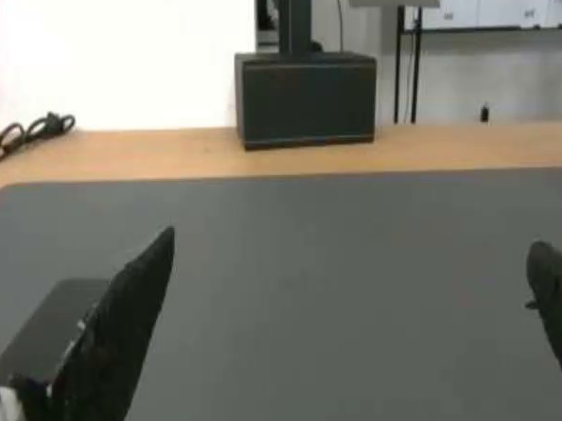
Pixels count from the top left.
Operator: how big is the small black box lengthwise
Robot: 0.20m
Operator: Need depth of the small black box from the camera.
Robot: 0.67m
